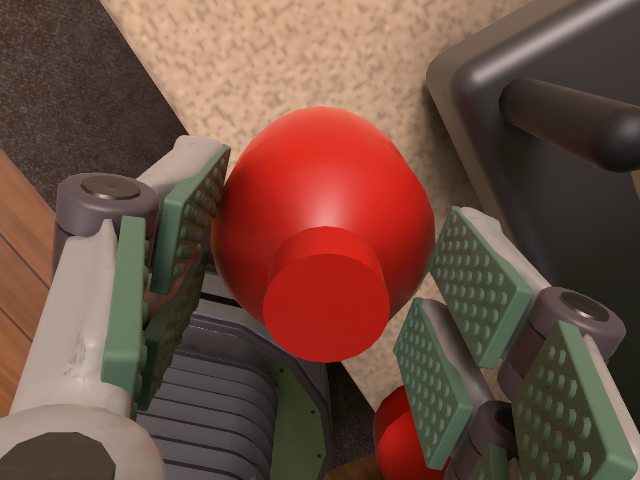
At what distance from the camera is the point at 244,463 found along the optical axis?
696mm

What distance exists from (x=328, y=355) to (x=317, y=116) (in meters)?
0.073

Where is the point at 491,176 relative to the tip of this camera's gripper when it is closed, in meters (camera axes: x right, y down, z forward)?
(0.065, -0.035, 0.060)

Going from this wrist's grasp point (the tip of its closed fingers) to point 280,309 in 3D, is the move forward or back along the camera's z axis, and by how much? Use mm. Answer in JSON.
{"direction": "back", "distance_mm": 20}

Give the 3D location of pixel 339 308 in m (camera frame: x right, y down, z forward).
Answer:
(0.004, 0.015, 0.109)

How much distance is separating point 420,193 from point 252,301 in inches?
2.09

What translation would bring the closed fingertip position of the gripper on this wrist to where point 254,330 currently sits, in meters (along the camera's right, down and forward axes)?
(-0.117, 0.150, 0.755)

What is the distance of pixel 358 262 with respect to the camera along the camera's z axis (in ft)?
0.343

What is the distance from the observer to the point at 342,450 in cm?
129.8

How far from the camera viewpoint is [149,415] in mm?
719

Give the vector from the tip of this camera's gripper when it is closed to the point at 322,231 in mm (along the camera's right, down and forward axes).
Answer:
(1, -13, -14)

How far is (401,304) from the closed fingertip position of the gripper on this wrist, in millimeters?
24

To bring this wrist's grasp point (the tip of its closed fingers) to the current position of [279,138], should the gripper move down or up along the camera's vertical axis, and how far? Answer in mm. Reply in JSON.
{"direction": "up", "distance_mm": 38}

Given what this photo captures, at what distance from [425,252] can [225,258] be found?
5.3 cm

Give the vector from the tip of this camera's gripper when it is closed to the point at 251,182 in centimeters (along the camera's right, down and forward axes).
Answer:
(-1.7, -2.6, -0.3)

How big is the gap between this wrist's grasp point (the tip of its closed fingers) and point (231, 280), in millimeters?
24

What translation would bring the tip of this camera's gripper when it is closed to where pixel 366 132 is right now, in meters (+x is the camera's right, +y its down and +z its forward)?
(0.013, -0.042, 0.012)

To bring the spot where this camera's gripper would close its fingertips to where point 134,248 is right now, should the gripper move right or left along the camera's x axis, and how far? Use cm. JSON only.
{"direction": "left", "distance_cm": 2.6}

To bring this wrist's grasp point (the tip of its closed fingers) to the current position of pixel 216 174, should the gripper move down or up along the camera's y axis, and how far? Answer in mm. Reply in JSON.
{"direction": "up", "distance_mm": 26}

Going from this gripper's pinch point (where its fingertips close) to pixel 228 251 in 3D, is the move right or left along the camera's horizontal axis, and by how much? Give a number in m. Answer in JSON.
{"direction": "left", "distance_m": 0.024}
